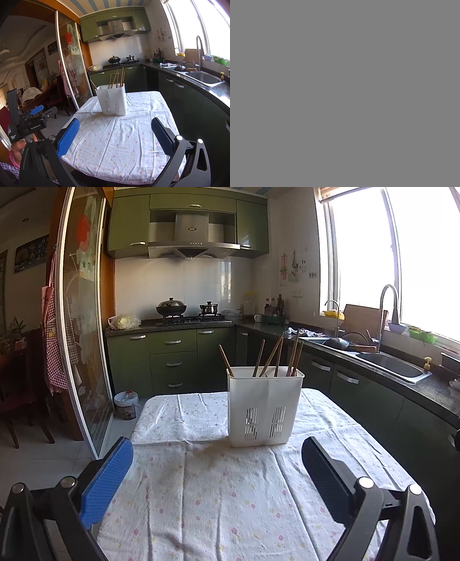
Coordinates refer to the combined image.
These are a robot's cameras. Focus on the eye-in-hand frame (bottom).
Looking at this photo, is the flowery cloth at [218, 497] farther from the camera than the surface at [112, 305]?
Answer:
No.
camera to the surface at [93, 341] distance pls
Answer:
Around 135 cm.
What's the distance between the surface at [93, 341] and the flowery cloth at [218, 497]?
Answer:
Around 157 cm.
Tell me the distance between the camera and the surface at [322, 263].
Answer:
Around 151 cm.
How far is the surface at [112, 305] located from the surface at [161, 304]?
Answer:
Around 62 cm.
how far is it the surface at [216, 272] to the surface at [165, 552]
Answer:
Around 261 cm.
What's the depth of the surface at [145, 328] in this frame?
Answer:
Around 178 cm.
